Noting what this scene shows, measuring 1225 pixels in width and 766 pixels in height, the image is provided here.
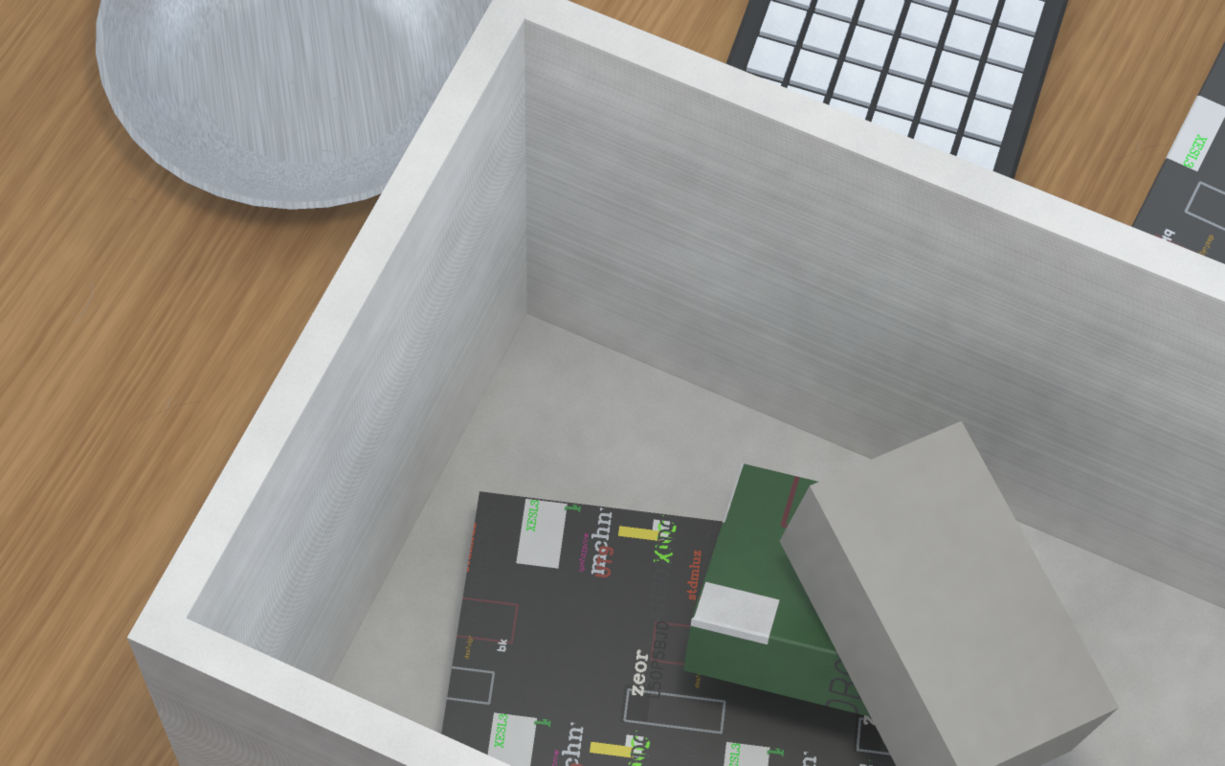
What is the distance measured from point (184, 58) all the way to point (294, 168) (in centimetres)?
7.2

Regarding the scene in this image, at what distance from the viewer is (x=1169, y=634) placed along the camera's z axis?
1028 mm

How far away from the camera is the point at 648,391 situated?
42.02 inches

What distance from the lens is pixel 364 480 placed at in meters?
0.93

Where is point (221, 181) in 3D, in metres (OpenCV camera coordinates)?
(-0.159, -0.082, 1.083)

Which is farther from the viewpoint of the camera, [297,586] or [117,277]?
[117,277]

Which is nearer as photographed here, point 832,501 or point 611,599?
point 832,501

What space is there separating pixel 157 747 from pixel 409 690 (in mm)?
97

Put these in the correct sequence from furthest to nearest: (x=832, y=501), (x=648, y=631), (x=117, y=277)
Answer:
1. (x=117, y=277)
2. (x=648, y=631)
3. (x=832, y=501)

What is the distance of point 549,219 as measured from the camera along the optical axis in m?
1.00

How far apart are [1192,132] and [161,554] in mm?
444

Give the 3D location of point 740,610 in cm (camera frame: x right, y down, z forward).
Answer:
(4.5, 8.1, 94.1)

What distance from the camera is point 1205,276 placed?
850 millimetres

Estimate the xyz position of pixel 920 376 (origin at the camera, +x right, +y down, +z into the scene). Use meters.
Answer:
(0.113, -0.002, 0.979)

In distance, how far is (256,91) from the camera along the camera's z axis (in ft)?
3.68

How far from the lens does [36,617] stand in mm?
1023

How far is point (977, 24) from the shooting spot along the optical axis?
113.0 cm

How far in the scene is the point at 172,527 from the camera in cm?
104.0

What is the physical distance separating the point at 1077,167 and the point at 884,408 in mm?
173

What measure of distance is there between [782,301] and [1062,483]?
0.426ft

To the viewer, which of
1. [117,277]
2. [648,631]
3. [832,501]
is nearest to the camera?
[832,501]

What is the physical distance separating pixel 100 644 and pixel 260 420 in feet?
0.77
